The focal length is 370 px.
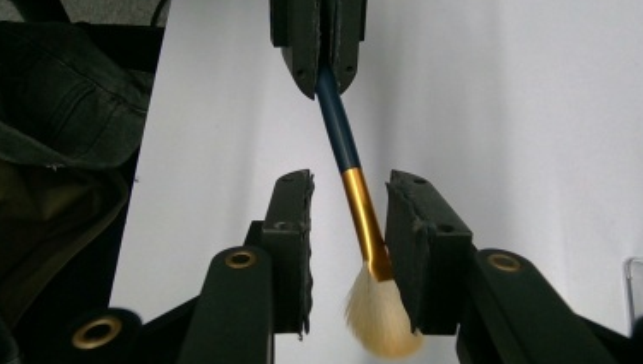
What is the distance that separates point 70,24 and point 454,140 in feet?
1.18

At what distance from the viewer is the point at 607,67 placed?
271mm

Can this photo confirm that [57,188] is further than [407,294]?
Yes

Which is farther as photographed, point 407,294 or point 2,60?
point 2,60

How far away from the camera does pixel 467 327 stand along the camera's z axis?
0.07 metres

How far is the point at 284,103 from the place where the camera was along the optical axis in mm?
242

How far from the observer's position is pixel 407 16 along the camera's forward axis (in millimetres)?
268

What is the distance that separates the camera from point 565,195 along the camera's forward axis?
241 millimetres

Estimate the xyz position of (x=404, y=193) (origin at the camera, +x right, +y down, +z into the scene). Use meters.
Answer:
(0.019, 0.003, 0.088)

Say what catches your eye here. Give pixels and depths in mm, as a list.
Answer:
- makeup brush [361, 216]: 111 mm
- bristles [382, 318]: 99 mm

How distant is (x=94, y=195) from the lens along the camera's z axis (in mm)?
319

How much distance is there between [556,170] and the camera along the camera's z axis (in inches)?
9.67

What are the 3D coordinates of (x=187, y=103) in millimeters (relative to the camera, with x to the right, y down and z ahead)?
(-87, -51, 237)

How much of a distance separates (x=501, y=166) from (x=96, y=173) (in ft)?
1.06

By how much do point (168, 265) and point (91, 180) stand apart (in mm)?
163

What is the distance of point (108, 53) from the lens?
1.148 feet

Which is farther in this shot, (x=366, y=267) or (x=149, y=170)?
(x=149, y=170)

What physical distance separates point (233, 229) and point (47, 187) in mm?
189
